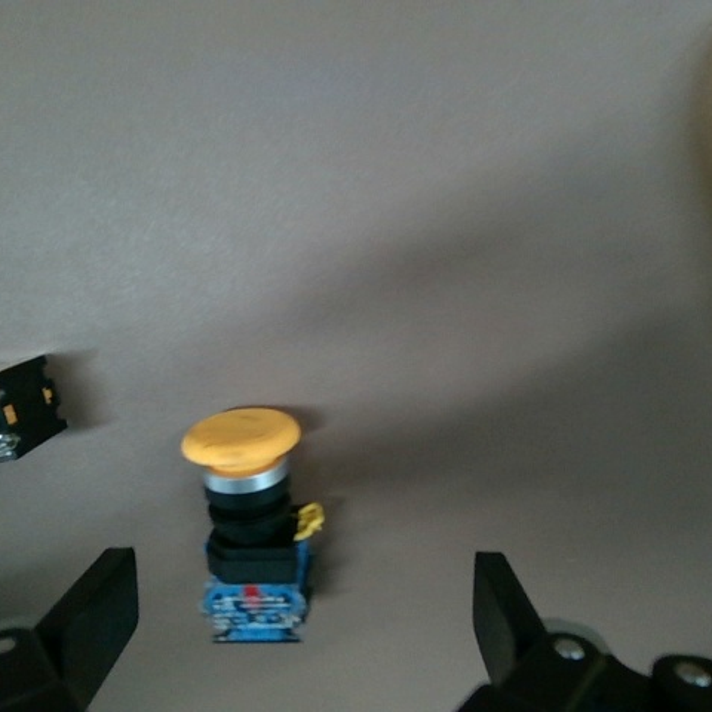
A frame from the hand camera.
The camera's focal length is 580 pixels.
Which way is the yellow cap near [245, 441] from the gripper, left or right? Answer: left
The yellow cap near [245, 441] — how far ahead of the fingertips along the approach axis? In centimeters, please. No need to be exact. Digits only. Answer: 3
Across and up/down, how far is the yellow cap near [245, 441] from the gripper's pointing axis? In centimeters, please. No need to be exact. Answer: left 2 and up 3
